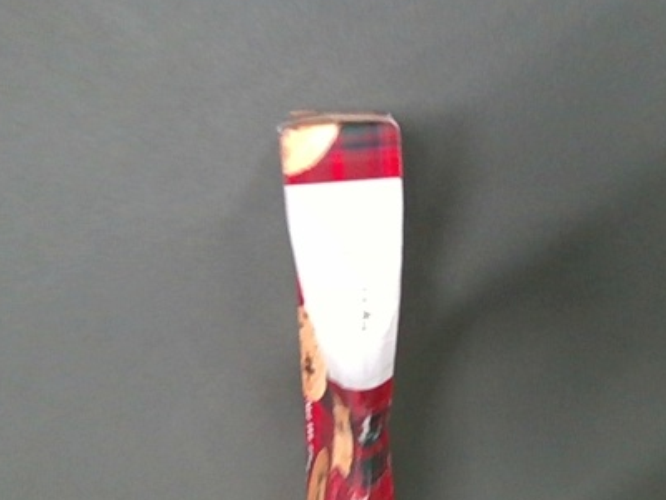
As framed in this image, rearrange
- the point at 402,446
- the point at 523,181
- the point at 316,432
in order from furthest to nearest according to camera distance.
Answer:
1. the point at 402,446
2. the point at 523,181
3. the point at 316,432

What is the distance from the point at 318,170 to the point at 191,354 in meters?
0.148

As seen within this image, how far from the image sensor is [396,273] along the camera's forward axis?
21.5cm

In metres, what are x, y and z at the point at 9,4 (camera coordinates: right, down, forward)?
(-0.136, -0.103, 0.286)

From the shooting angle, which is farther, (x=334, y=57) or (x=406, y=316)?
(x=406, y=316)

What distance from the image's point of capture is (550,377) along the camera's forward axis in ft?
1.029

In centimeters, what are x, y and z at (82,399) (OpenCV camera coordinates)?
(-12.7, 7.6, 32.6)

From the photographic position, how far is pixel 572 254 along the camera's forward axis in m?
0.300

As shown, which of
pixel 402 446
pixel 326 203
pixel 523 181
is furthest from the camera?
pixel 402 446

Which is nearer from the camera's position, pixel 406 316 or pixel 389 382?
pixel 389 382

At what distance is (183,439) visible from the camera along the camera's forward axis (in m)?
0.329

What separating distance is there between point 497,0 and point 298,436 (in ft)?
0.734

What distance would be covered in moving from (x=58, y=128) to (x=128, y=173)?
0.035 m

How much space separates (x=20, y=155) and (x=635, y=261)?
0.288 metres

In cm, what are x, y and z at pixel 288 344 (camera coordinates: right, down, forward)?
(-2.2, 4.7, 31.5)

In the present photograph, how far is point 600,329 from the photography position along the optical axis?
0.307 meters

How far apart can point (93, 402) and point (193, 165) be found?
132 mm

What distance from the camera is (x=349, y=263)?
0.211m

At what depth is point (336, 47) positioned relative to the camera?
28.5cm

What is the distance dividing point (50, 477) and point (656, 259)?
12.84 inches

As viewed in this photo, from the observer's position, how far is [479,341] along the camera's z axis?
12.25 inches

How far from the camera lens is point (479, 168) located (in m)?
0.293

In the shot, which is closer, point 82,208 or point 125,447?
point 82,208
